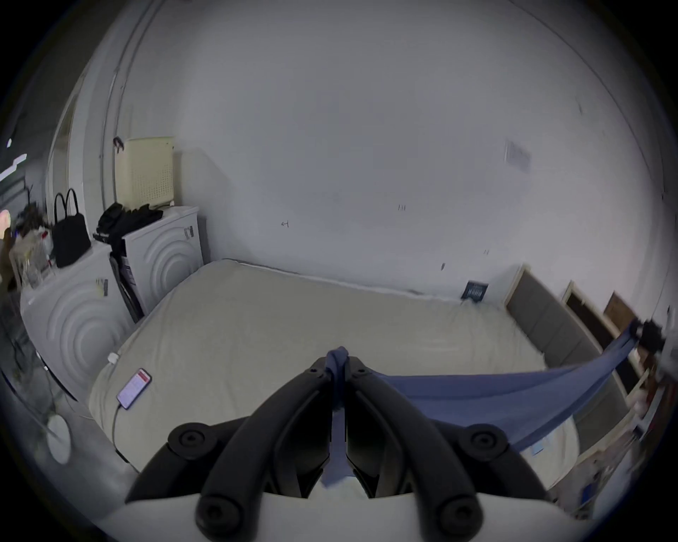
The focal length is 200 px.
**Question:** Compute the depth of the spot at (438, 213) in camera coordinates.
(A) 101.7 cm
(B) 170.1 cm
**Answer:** A

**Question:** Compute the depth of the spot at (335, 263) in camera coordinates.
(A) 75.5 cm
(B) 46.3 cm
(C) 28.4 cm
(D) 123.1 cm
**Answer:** D

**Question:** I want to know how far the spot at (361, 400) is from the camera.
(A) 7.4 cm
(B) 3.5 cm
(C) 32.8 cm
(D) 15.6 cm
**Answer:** A

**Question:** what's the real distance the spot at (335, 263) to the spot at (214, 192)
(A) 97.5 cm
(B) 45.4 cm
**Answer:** A

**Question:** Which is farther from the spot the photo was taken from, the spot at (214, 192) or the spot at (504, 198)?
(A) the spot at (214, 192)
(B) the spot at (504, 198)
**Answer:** A

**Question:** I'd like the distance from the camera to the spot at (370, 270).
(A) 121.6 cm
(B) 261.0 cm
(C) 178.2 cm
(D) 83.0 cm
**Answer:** A

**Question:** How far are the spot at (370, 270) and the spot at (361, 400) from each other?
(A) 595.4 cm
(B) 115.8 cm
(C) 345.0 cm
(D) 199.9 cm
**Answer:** B

